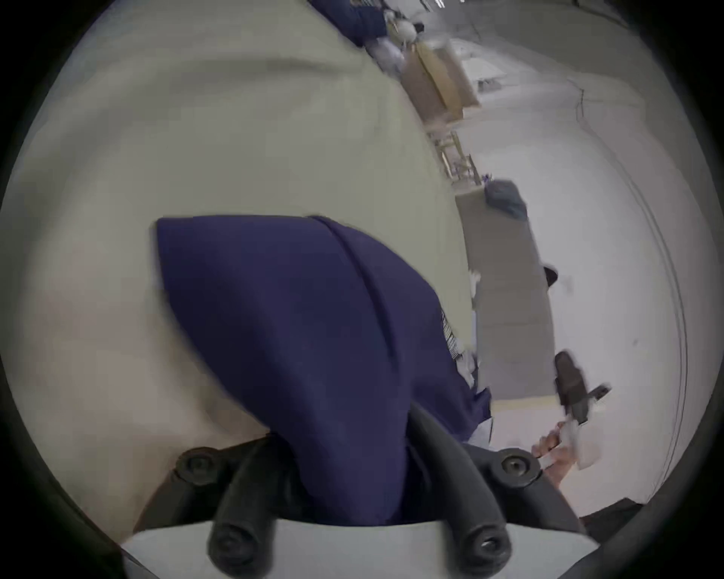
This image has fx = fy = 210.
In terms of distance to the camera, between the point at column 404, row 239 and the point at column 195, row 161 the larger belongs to the point at column 404, row 239.
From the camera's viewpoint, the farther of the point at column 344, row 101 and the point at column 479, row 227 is the point at column 479, row 227.
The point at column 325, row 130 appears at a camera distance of 155mm.
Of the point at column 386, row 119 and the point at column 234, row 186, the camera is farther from the point at column 386, row 119.
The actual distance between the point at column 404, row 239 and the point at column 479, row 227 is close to 937mm.
